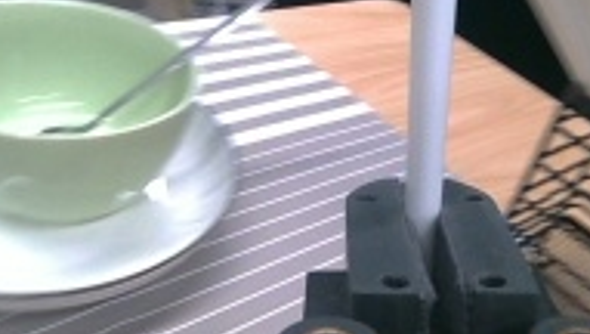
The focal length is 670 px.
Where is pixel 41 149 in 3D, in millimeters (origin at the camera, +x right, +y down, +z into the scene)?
(-93, -6, 255)

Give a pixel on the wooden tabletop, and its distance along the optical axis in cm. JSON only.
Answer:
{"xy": [384, 60], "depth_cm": 53.0}

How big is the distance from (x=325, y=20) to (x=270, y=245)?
286 millimetres

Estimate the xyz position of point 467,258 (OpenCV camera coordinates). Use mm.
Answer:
(22, 11, 83)

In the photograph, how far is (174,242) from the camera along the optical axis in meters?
0.310

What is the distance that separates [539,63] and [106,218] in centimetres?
102.0

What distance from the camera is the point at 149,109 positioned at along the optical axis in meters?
0.338

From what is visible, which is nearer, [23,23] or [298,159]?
[23,23]

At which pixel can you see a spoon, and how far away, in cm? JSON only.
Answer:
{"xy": [186, 54], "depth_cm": 32.0}

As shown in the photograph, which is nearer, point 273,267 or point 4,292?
point 4,292

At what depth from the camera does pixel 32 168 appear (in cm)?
26.3

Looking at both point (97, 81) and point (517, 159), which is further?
point (517, 159)

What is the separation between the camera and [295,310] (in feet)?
0.996

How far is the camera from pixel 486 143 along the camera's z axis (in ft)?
1.503

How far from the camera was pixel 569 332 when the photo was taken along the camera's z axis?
2.77 inches

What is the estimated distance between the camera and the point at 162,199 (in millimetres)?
336

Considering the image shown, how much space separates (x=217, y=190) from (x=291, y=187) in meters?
0.059

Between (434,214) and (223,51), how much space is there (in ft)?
1.339

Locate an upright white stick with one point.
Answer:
(430, 29)

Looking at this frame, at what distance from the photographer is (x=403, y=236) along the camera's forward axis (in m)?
0.090
